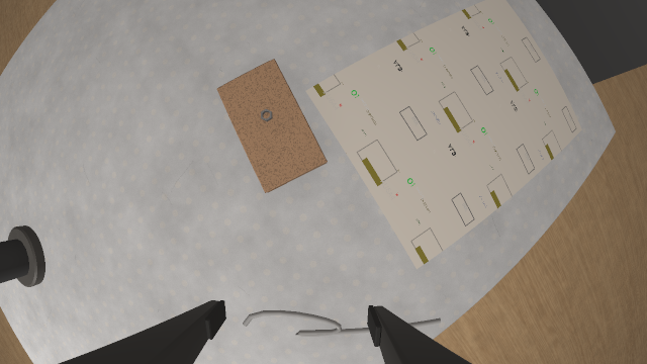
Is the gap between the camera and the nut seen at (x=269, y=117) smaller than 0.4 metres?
yes

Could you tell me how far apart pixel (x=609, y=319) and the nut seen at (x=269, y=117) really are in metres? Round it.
2.03 metres

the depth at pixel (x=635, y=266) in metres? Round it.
1.01 metres

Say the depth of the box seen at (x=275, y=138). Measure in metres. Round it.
0.26 metres

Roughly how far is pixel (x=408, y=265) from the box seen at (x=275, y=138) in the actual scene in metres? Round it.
0.18 metres

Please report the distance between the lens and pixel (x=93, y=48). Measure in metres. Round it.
0.28 metres

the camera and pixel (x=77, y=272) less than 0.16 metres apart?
no

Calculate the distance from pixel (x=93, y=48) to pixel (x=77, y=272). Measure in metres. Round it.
0.29 metres

